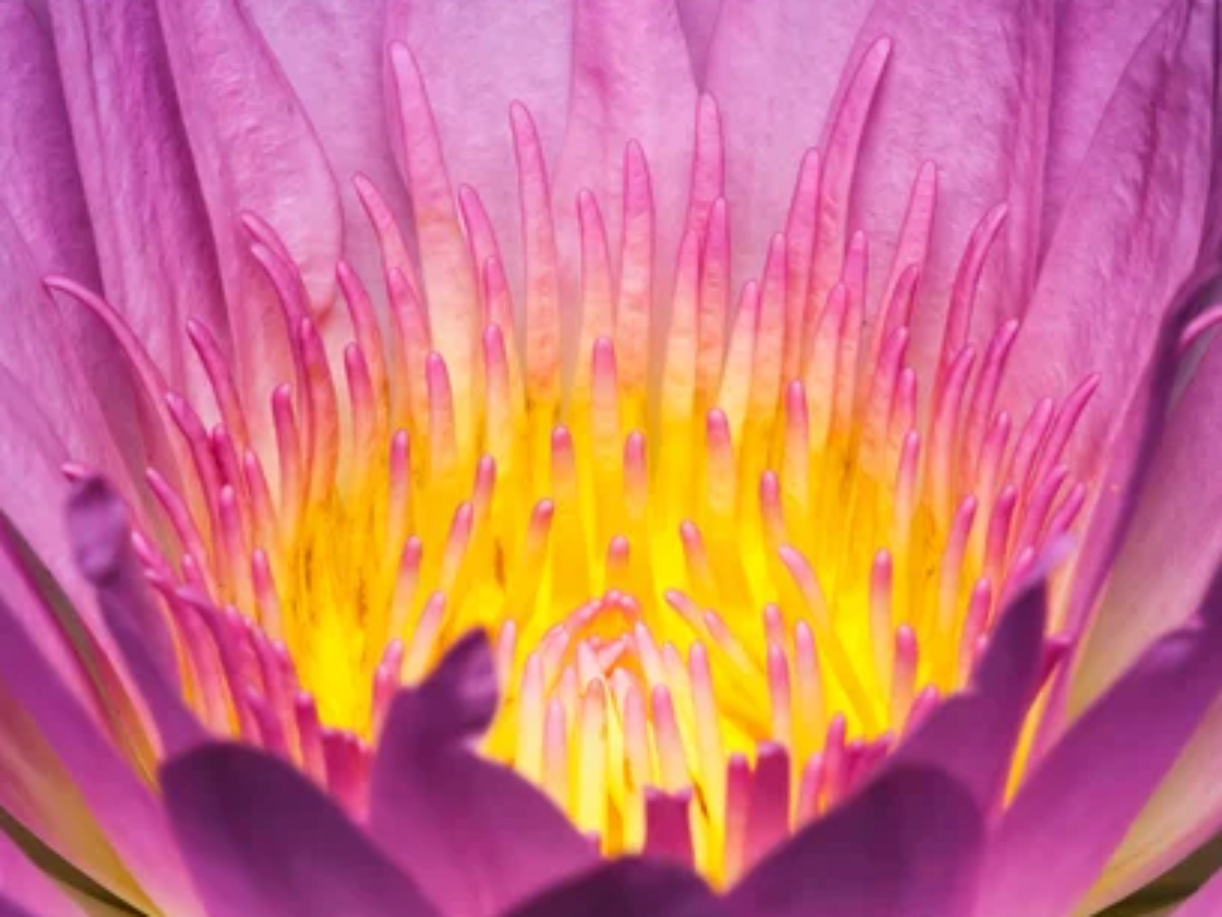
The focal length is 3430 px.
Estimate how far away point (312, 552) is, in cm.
17.2
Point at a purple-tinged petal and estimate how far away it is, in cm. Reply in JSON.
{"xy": [1118, 756], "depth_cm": 13.0}
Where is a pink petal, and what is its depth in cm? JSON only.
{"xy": [235, 112], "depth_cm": 16.4}
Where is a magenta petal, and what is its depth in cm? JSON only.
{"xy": [465, 798], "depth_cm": 12.3}
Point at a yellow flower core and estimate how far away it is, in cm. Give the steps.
Position in the image: (621, 504)
Edges: (145, 549), (1070, 477)
Apparent span = sqrt((1070 - 145)^2 + (549 - 477)^2) = 928 px
Physical span: about 4.6 cm
Distance from the camera = focal length * physical span / apparent span = 3430 * 4.6 / 928 = 17.0 cm
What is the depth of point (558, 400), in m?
0.181
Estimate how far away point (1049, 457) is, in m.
0.154
